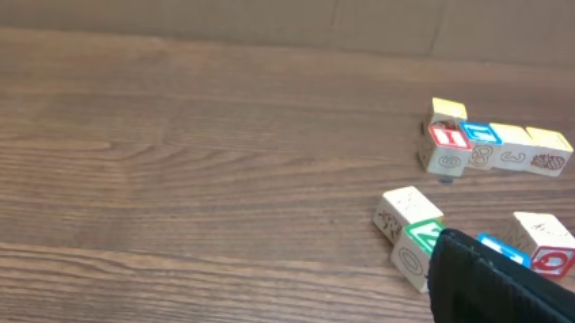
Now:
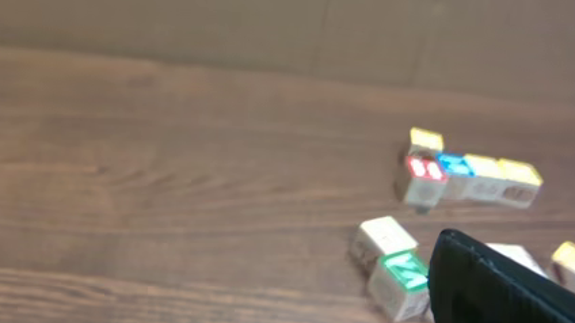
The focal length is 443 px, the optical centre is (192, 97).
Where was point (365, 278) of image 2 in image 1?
[389, 249]
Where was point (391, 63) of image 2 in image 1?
[409, 32]
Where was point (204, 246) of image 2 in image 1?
[220, 219]
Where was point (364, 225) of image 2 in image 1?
[386, 196]
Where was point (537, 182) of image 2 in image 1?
[568, 149]
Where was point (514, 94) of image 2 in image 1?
[539, 62]
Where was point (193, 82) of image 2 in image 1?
[205, 57]
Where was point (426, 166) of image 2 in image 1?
[449, 135]
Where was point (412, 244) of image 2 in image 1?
[438, 214]
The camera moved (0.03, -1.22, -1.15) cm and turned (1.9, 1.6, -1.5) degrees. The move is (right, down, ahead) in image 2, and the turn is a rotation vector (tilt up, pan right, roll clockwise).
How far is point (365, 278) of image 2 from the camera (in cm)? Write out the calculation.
Same point in image 1: (389, 249)
Lens distortion: small
Without the rotation = (389, 249) rotated by (-1.9, -1.6, 1.5) degrees = (372, 269)
Parallax in y = 269 − 278 = -9 px, too small to triangulate
Depth ≈ 32.6 cm
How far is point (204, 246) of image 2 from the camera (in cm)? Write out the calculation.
Same point in image 1: (220, 219)
Lens distortion: small
Without the rotation = (220, 219) rotated by (-1.9, -1.6, 1.5) degrees = (204, 235)
Parallax in y = 235 − 246 = -11 px
Pixels from centre = 235 − 97 = 138 px
Depth = (focal length × move down − pixels from centre × move ahead) ÷ parallax = (443 × (-1.22) − 138 × (-1.15)) ÷ (-11) = (-540.46 − (-158.7)) ÷ (-11) = -381.76 ÷ (-11) = 34.7 cm
